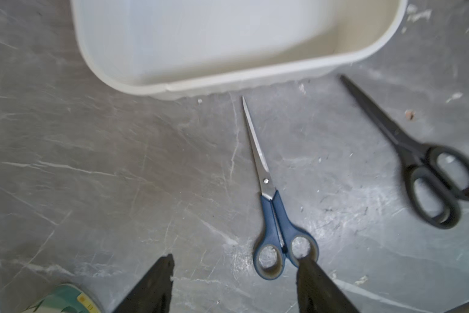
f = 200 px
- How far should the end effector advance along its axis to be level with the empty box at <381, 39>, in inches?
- 4.1 in
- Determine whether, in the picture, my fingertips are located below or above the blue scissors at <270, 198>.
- below
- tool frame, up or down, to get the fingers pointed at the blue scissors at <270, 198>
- down
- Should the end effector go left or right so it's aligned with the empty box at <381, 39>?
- right
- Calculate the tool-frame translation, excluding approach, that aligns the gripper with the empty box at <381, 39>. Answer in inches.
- right by 4.3 in, up by 3.5 in
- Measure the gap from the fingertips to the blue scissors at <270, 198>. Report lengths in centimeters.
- 12.0 cm
